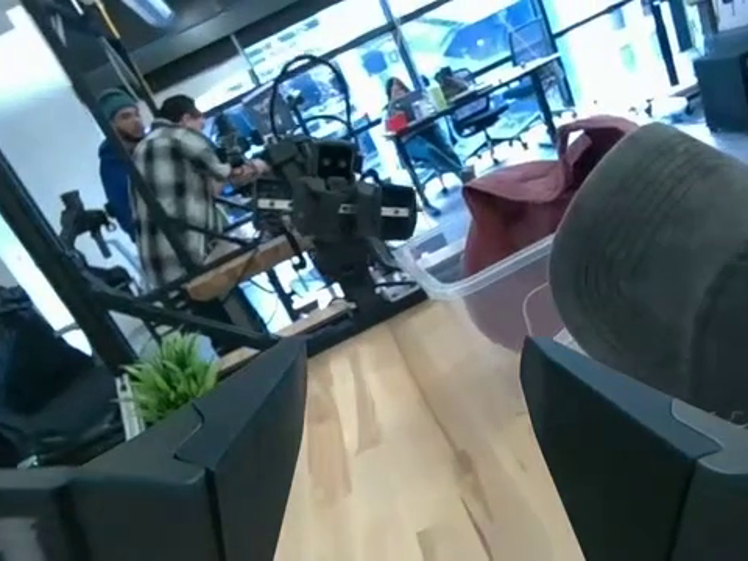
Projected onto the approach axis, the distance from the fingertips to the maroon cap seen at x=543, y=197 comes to 414 mm.
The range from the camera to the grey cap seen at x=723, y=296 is 215 mm.
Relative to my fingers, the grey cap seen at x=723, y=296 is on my right.
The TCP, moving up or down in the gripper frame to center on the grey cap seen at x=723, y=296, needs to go 26 mm down.
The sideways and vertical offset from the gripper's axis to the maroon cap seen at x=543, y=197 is 156 mm to the right and 44 mm down.
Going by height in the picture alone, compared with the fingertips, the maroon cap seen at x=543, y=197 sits higher.
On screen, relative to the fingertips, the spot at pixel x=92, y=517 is lower.
